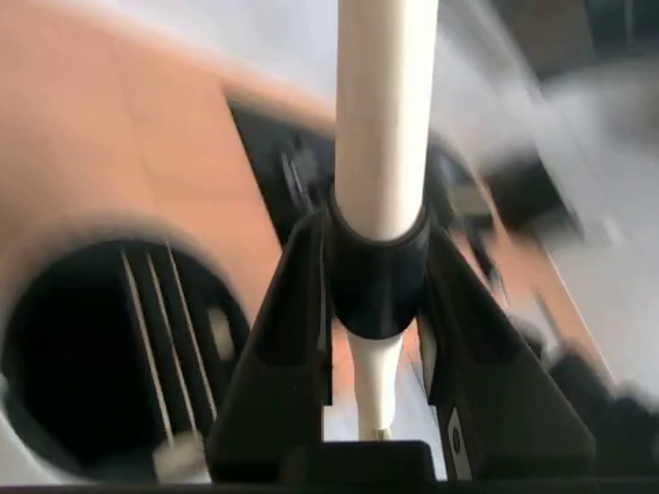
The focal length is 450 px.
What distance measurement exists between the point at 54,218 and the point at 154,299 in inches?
10.18

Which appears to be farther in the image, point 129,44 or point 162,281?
point 129,44

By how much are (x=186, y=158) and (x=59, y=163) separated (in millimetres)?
173

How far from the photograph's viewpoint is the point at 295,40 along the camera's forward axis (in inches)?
31.64

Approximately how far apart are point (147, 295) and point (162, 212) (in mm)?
317

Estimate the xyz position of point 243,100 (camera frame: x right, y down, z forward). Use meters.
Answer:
(-0.146, -0.248, 0.755)

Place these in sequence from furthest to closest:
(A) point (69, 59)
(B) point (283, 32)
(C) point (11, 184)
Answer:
(B) point (283, 32) > (A) point (69, 59) > (C) point (11, 184)

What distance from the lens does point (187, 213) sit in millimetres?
563

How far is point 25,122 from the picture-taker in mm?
456

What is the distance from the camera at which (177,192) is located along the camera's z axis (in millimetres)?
570

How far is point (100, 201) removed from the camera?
1.593ft

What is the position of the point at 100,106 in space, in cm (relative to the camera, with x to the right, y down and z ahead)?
(-28.0, -17.2, 54.5)

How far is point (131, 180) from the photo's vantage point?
531 mm

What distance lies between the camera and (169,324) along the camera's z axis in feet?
0.824

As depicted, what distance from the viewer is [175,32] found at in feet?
2.263

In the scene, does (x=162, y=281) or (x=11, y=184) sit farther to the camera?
(x=11, y=184)

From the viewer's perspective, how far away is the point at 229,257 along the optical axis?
58.4 cm

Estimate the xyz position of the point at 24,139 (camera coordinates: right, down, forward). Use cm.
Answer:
(-30.7, -10.8, 44.6)

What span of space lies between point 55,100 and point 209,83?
0.283m

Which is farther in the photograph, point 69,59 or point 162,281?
point 69,59

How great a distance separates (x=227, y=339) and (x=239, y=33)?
62.3cm

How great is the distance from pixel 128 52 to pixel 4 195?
31.2 cm

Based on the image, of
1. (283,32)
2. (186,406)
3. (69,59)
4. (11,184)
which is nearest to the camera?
(186,406)
